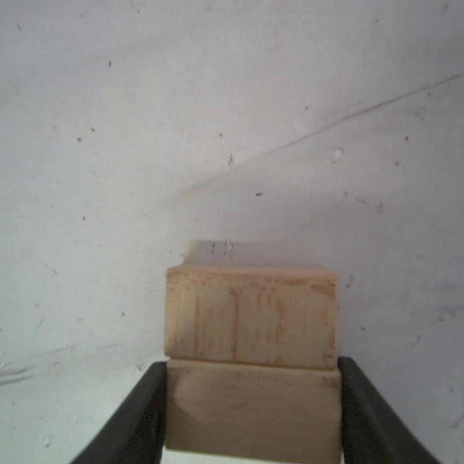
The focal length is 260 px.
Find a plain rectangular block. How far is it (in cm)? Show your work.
Location: (252, 405)
Endpoints: (166, 408), (341, 416)
Size in the image = √((341 − 166)² + (416 − 408)²) = 175 px
Actual size ≈ 5.5 cm
Depth = focal length × actual size ÷ size in the image = 260 × 5.5 ÷ 175 = 8.2 cm
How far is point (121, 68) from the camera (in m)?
0.113
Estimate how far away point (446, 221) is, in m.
0.095
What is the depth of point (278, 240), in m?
0.103
